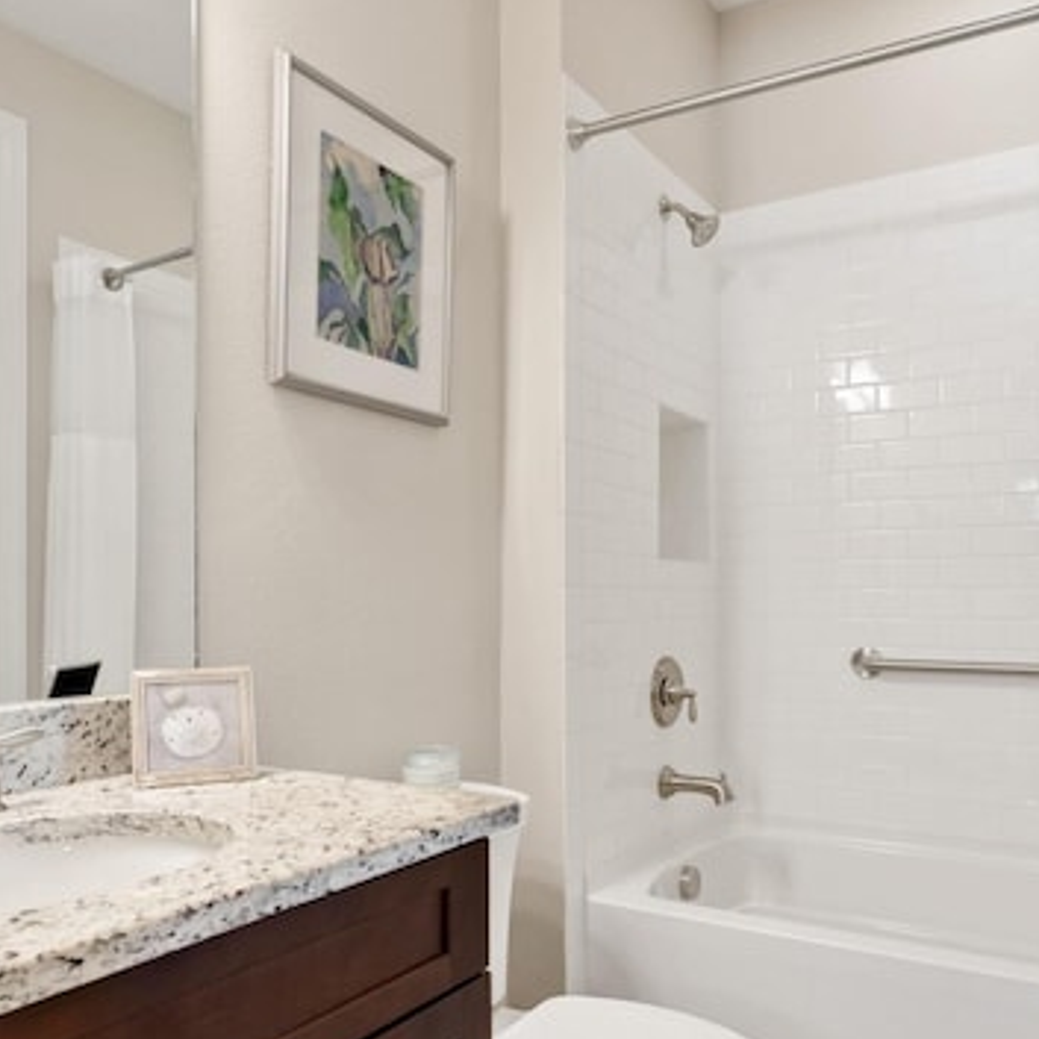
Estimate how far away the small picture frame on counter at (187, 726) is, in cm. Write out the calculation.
Opposite edges: (131, 727), (256, 727)
True span ~ 15.6 cm
Apparent span = 256 - 131 = 125 px
Focal length ~ 1020 px
Depth = focal length * true span / apparent span = 1020 * 15.6 / 125 = 127.3 cm
